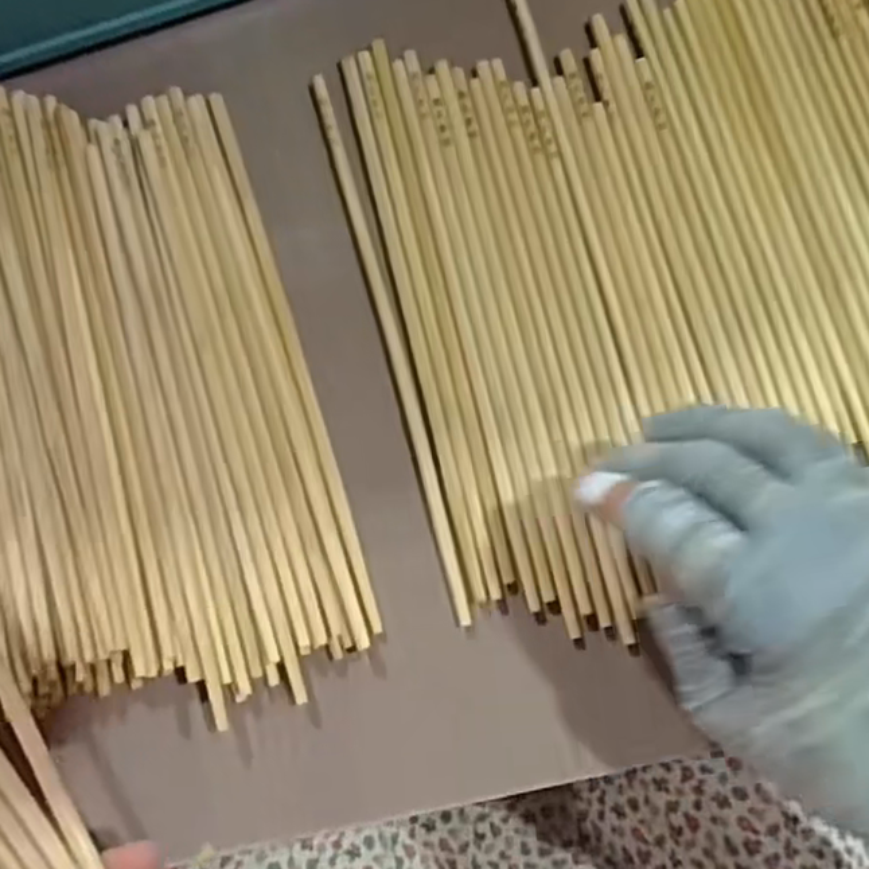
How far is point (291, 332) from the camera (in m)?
0.36
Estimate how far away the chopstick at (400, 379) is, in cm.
36.3
